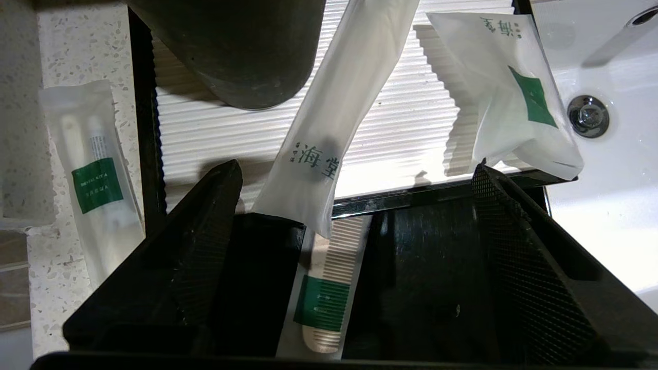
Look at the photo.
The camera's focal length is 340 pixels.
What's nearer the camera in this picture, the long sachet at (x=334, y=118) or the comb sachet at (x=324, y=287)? the long sachet
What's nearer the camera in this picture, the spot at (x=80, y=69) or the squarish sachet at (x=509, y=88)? the squarish sachet at (x=509, y=88)
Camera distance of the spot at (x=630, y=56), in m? 0.417 metres
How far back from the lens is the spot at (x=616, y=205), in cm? 40.1 centimetres
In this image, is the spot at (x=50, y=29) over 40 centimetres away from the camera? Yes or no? no
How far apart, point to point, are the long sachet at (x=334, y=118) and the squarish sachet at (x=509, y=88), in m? 0.077 metres
